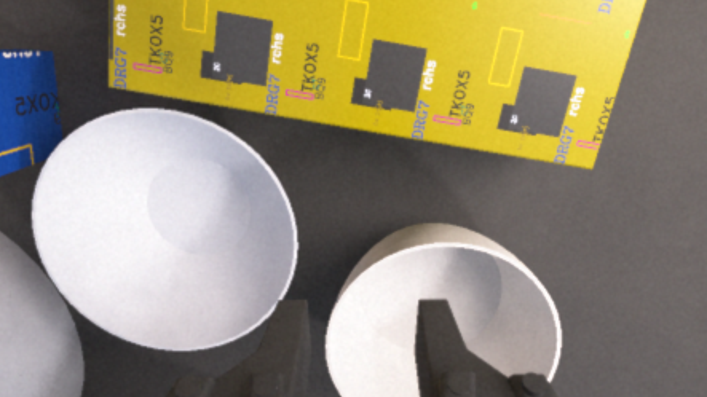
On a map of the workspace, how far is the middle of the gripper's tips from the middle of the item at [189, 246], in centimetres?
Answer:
9.3
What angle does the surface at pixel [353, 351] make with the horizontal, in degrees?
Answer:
75
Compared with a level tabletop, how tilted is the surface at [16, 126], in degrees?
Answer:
90
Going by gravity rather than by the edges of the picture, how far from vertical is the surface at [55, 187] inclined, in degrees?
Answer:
26
